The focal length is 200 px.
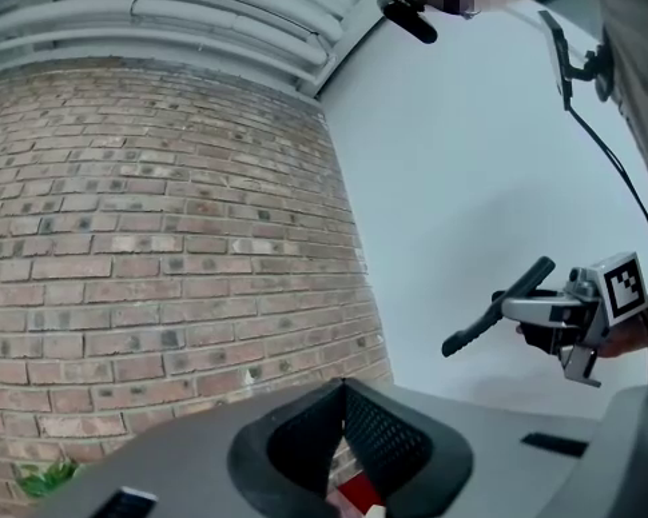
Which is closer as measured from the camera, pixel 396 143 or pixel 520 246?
pixel 520 246

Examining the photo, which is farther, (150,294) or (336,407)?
(150,294)

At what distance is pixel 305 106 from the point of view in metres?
1.12

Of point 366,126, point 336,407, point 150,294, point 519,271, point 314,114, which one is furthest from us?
point 314,114

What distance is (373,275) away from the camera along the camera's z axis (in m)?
0.83

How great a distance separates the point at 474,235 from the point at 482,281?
14.7 cm

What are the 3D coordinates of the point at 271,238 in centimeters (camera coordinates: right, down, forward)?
(-16.8, -6.8, 64.5)

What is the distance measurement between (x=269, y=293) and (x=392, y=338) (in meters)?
0.51

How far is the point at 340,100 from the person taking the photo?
108.1 cm

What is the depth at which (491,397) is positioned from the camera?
429 millimetres

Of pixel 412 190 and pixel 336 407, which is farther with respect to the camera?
pixel 412 190

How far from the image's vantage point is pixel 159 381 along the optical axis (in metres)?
0.33

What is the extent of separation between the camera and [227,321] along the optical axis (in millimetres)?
479

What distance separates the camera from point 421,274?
673mm

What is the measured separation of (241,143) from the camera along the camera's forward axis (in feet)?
2.37

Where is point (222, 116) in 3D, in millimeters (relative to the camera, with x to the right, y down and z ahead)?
(-426, -601, 718)

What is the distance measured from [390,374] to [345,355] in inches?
9.91

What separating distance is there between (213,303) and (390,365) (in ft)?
2.25

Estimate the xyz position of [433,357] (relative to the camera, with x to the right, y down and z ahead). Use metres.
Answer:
(0.387, 0.344, 0.601)

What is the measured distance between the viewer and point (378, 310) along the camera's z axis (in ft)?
2.60

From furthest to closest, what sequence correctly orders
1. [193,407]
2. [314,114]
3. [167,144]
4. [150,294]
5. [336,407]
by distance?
[314,114]
[167,144]
[150,294]
[193,407]
[336,407]

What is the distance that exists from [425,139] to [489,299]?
0.64m

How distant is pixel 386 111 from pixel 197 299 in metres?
1.07
